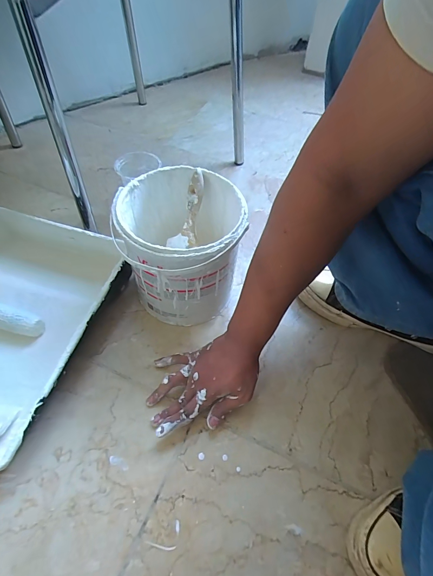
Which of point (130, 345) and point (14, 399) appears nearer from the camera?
point (14, 399)

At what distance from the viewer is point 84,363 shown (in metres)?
0.474

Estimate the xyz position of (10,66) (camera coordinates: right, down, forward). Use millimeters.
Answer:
(-440, -472, 648)

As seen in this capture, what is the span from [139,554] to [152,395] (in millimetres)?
177

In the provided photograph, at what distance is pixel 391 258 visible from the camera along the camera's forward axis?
0.405m

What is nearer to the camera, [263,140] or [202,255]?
[202,255]

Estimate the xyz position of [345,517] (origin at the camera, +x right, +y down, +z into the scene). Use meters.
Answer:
(0.161, 0.287, 0.380)

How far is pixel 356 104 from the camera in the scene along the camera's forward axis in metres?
0.240

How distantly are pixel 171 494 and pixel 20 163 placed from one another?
78.1 centimetres

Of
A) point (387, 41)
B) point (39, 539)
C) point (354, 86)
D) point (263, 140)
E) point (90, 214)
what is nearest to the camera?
point (387, 41)

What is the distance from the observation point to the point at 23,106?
0.761 metres

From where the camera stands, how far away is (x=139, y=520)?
0.367 m

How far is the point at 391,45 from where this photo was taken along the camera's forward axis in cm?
20.5

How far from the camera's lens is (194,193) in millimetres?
470

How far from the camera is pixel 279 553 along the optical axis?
35.6cm

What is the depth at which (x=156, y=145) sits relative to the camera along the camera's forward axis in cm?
83.6

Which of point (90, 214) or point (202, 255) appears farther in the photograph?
point (90, 214)

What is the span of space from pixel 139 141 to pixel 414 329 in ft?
2.581

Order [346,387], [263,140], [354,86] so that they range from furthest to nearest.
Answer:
[263,140] → [346,387] → [354,86]

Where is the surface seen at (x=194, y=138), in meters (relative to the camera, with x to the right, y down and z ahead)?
(-0.064, -0.426, 0.867)

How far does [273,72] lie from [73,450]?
137.2 centimetres

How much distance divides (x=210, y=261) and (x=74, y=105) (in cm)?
80.9

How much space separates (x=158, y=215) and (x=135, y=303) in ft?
0.525
